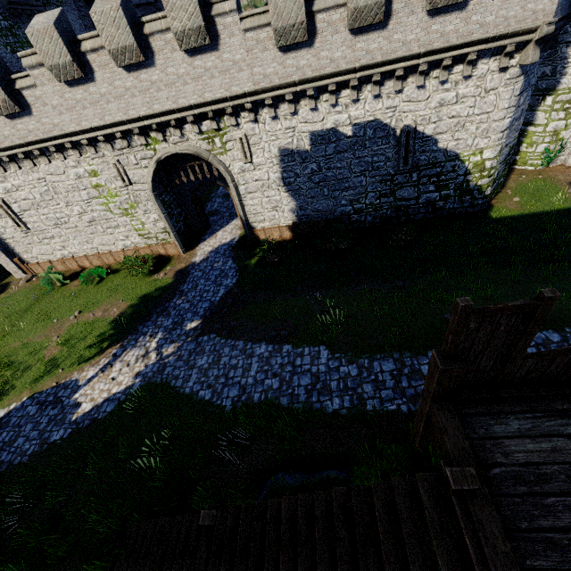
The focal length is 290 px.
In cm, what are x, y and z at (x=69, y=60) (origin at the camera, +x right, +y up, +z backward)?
(-929, 967, -1226)

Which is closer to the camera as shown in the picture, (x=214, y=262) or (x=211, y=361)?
(x=211, y=361)

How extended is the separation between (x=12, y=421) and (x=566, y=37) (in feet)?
109

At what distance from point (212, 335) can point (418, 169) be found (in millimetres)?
14172

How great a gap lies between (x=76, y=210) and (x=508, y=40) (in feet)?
79.0

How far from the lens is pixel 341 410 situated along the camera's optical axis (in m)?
8.66

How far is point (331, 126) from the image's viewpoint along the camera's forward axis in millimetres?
14555

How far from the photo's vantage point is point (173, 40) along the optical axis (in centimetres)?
1211

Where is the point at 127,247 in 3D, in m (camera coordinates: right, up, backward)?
(-11.13, 2.66, -20.06)

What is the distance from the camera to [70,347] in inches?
597

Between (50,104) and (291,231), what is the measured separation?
13740mm

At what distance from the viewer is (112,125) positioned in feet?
47.3

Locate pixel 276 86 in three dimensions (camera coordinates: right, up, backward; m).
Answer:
(-0.43, 9.12, -13.11)

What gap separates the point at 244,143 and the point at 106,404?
14004 mm

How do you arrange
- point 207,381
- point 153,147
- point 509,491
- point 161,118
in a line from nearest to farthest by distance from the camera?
point 509,491 < point 207,381 < point 161,118 < point 153,147

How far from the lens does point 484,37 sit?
11711mm

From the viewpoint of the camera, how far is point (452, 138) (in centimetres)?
1476

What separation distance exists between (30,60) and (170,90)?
6.09m

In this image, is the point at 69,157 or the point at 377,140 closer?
the point at 377,140

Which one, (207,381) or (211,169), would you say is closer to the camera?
(207,381)

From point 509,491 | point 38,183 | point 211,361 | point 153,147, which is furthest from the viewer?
point 38,183

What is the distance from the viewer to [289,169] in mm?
16094

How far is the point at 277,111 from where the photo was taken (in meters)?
14.2
